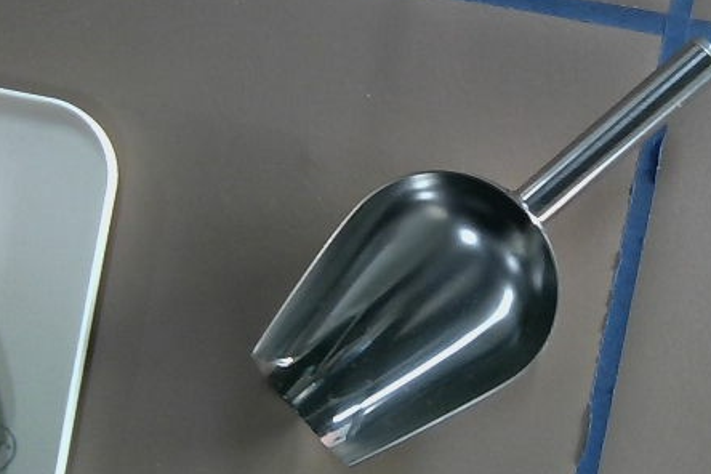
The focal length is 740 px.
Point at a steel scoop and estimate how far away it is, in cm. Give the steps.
Position in the image: (425, 303)
Endpoints: (306, 421), (660, 67)
Span in the image = sqrt((660 - 306)^2 + (421 - 67)^2) = 501 px
Actual span: about 21.8 cm
Distance = focal length * actual span / span in the image = 740 * 21.8 / 501 = 32.2 cm
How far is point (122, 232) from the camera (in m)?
0.353
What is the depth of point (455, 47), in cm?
34.3
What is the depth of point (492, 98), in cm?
34.3
